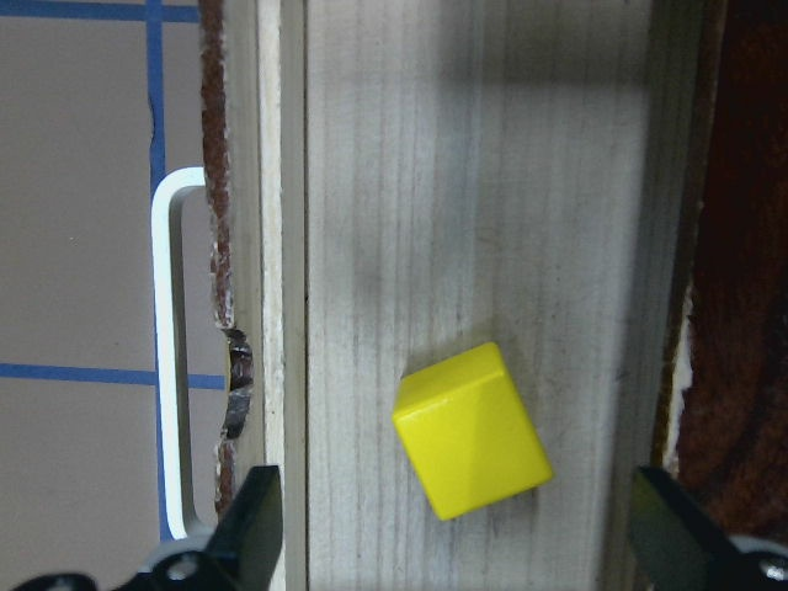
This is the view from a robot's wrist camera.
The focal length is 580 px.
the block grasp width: 46 millimeters.
